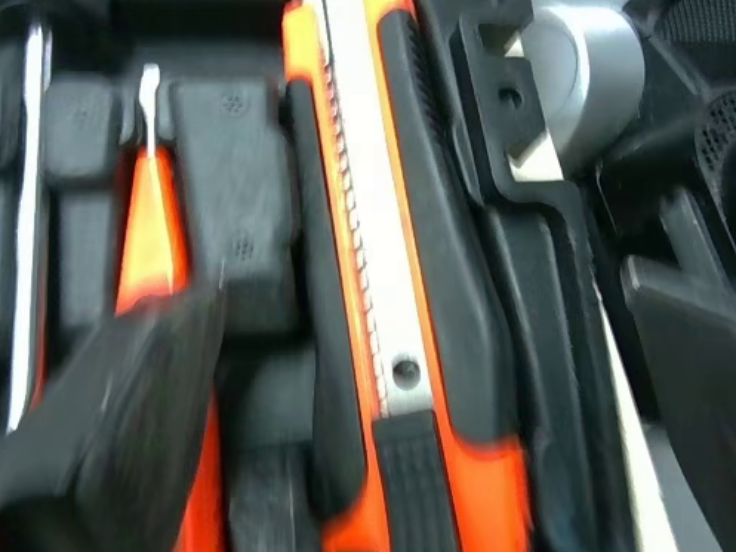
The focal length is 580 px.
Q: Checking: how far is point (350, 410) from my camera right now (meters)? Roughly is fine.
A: 0.11 meters
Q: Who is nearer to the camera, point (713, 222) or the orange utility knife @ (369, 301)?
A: the orange utility knife @ (369, 301)
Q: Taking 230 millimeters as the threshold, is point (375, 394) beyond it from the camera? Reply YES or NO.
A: NO
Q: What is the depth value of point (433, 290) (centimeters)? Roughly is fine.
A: 11 centimeters
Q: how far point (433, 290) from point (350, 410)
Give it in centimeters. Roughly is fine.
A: 3 centimeters
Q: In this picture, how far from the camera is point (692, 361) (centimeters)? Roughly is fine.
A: 8 centimeters
